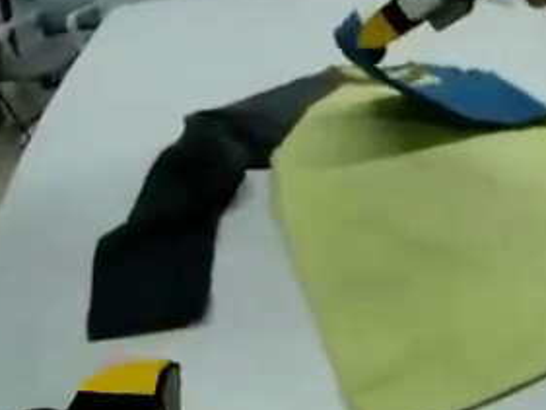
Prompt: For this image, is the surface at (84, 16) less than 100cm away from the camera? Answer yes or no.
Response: No

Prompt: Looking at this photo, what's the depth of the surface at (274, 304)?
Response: 25.5cm

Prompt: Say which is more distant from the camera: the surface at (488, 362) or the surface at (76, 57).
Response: The surface at (76, 57)

